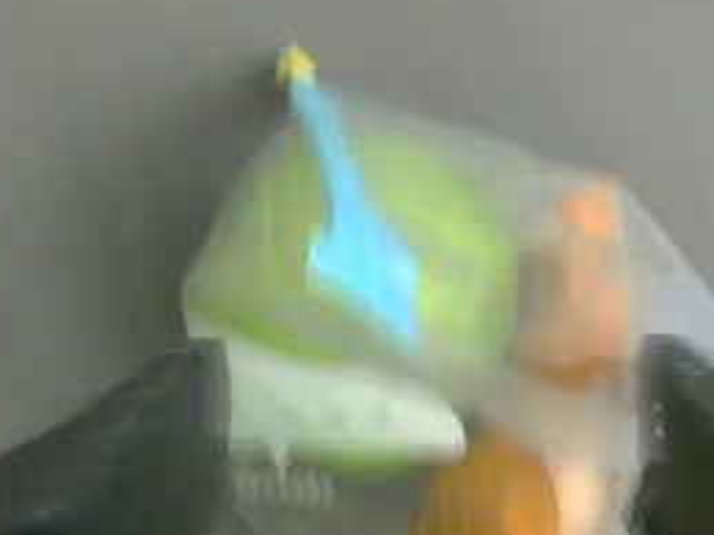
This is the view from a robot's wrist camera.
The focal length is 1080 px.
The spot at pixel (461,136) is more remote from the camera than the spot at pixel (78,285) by 70 mm.
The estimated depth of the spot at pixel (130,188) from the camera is 307 mm.
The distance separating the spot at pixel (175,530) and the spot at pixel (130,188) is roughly 188 mm.
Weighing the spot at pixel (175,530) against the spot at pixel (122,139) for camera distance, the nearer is the spot at pixel (175,530).
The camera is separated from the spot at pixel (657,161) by 402 mm.
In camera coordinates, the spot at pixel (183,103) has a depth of 320 mm.
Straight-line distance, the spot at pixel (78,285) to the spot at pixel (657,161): 222 mm.
